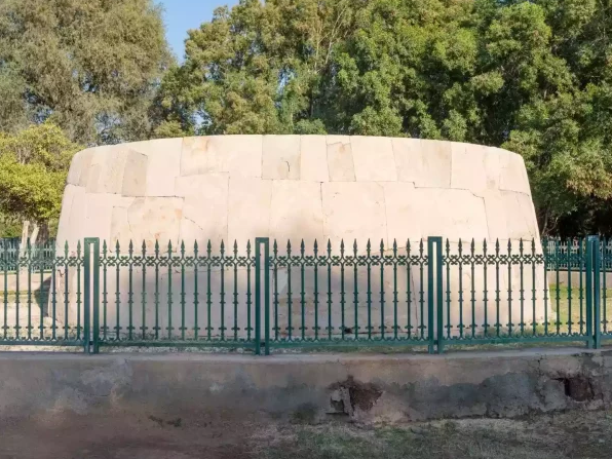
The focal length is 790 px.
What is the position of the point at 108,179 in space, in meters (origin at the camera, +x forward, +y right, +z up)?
(8.66, -2.18, 0.55)

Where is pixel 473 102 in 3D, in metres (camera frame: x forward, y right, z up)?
(21.34, 4.56, 3.46)

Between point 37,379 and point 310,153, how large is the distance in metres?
3.63

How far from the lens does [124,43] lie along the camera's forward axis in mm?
27020

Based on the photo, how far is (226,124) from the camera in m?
24.8

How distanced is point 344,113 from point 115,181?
50.0ft

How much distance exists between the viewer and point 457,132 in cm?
2092

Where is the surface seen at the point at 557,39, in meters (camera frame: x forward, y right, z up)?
(20.39, 6.52, 4.93)

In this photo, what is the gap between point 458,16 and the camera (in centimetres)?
2427

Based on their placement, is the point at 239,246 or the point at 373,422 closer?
the point at 373,422

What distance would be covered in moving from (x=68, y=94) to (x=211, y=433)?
23.1 m

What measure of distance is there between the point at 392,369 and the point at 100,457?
210 cm

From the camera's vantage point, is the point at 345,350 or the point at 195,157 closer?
the point at 345,350

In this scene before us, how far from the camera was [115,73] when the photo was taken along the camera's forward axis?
27.4 meters

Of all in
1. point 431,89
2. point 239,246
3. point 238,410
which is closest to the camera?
point 238,410

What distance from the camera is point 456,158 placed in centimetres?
858

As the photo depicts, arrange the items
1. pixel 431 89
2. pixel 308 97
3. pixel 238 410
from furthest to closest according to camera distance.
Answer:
1. pixel 308 97
2. pixel 431 89
3. pixel 238 410

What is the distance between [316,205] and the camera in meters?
7.96

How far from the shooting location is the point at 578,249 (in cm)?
632

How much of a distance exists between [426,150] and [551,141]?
12.2 metres

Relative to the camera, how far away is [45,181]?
2044cm

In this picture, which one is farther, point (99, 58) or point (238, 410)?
point (99, 58)

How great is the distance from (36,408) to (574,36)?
710 inches
